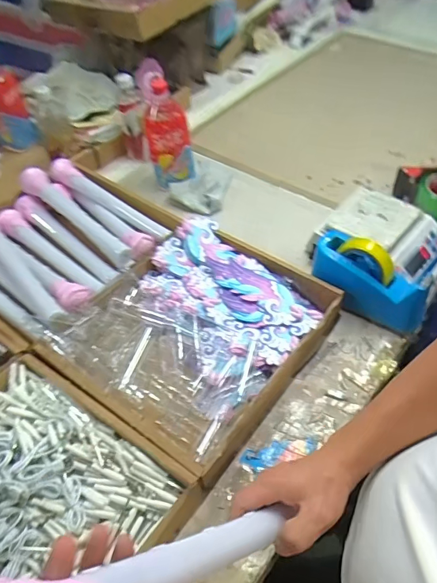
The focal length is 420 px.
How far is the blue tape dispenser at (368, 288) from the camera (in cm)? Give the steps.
Edges: (314, 248), (421, 323)
Physical size ≈ 22.2 cm
Apparent size = √((421 − 314)² + (323 − 248)²) = 131 px
Depth = focal length × physical size ÷ apparent size = 420 × 22.2 ÷ 131 = 71.2 cm
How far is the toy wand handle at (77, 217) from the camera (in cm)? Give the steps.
Edges: (22, 172), (130, 261)
Physical size ≈ 27.4 cm
Apparent size = √((130 − 22)² + (261 − 172)²) = 140 px
Depth = focal length × physical size ÷ apparent size = 420 × 27.4 ÷ 140 = 82.2 cm
